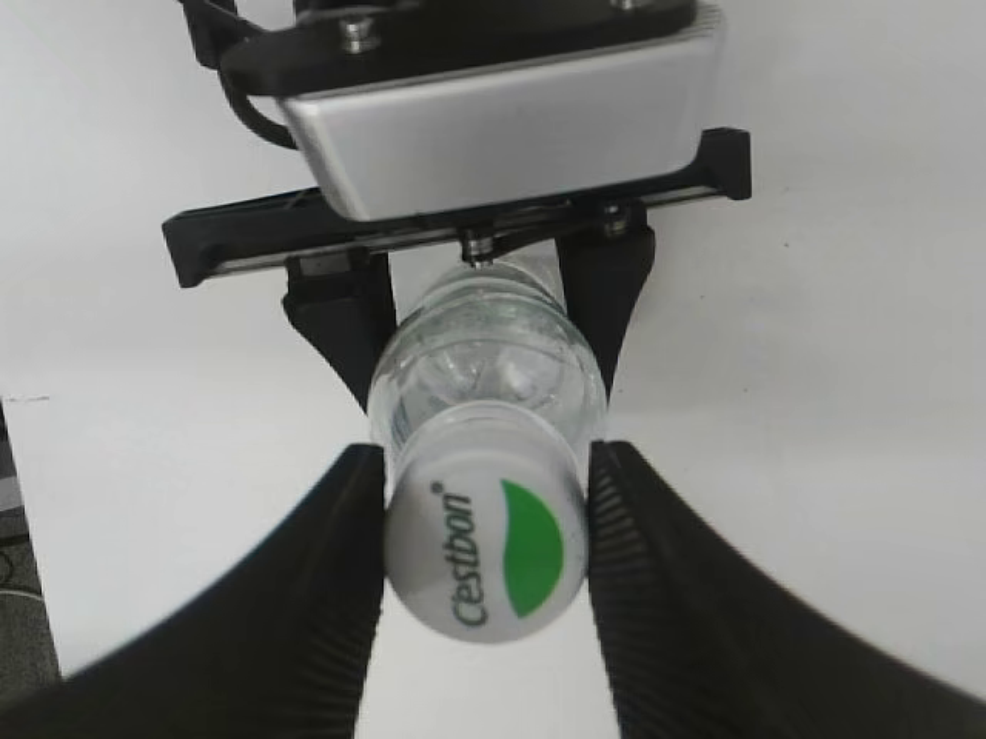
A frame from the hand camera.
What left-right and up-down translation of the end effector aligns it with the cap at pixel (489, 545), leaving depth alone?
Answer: left: 0 millimeters; down: 1 millimeter
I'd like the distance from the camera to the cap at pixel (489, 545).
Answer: 113 millimeters
